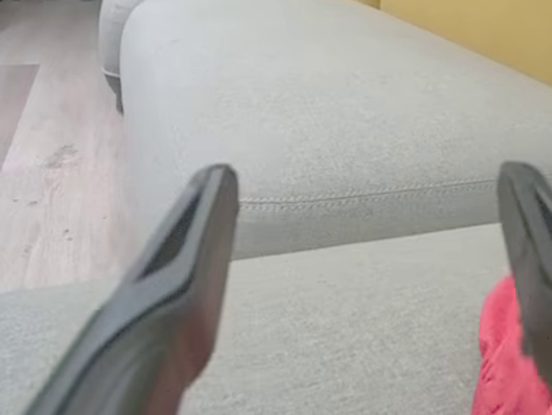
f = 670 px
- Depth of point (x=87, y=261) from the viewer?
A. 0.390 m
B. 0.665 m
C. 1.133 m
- C. 1.133 m
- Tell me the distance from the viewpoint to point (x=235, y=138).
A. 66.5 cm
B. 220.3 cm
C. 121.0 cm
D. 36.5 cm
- A. 66.5 cm
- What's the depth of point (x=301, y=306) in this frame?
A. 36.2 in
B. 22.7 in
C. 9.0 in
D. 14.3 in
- D. 14.3 in
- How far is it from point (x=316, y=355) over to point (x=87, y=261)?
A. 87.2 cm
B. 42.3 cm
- A. 87.2 cm
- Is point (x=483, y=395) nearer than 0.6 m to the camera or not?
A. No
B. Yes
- B. Yes
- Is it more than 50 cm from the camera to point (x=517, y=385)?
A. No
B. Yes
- A. No
